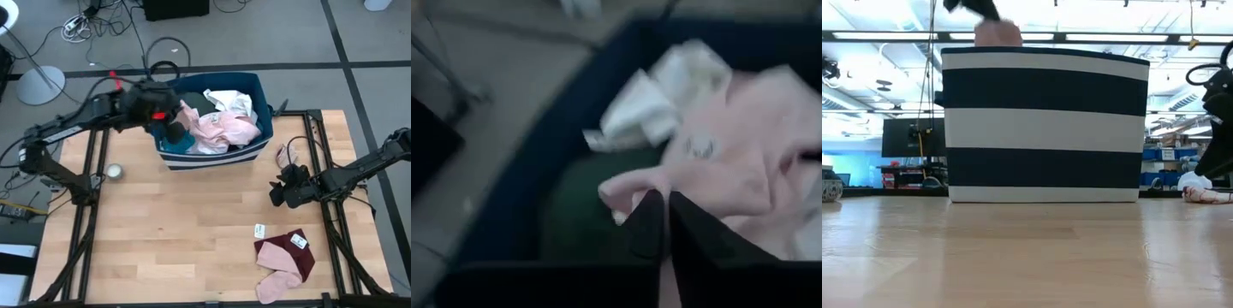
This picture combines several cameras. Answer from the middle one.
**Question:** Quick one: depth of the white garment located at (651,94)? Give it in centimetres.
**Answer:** 29.5 cm

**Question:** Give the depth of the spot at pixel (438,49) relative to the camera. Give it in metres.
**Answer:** 2.945 m

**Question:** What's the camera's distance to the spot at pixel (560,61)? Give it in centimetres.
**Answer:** 230.5 cm

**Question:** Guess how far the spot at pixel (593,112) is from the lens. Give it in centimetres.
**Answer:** 34.0 cm

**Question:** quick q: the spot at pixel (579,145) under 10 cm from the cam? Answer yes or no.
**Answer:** no

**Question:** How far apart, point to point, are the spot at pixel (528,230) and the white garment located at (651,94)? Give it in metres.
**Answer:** 0.188 m

